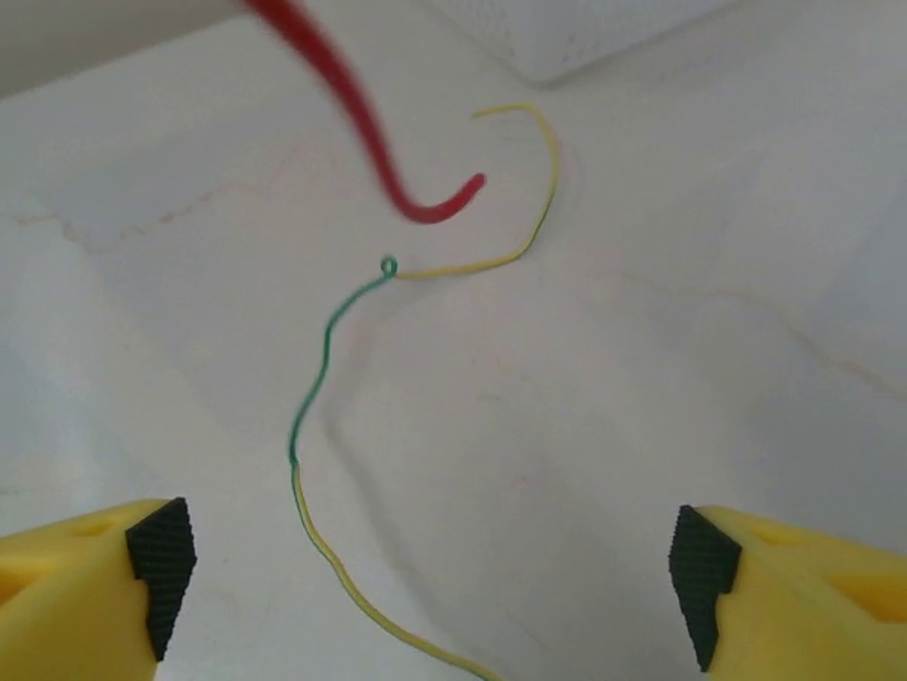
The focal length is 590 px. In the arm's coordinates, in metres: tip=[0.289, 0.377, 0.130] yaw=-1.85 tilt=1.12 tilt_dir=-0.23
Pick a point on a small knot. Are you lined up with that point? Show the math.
Small knot: at (389, 264)
Going straight down, the gripper lands at: (463, 647)
Gap right in the image ~ -0.032 m
Gap up in the image ~ 0.165 m
Image right, in the arm's axes = (cos(yaw), sin(yaw)) = (cos(-1.85), sin(-1.85)) = (-0.276, -0.961)
Image up, in the arm's axes = (-sin(yaw), cos(yaw)) = (0.961, -0.276)
Move = gap right * image right + gap up * image up = -0.032 * (-0.276, -0.961) + 0.165 * (0.961, -0.276) = (0.167, -0.015) m
New position = tip + move = (0.289, 0.377) + (0.167, -0.015) = (0.456, 0.362) m
Distance to move = sqrt(0.167**2 + (-0.015)**2) = 0.168 m
Lined up (within 0.02 m)? 0.168 >= 0.02, so no
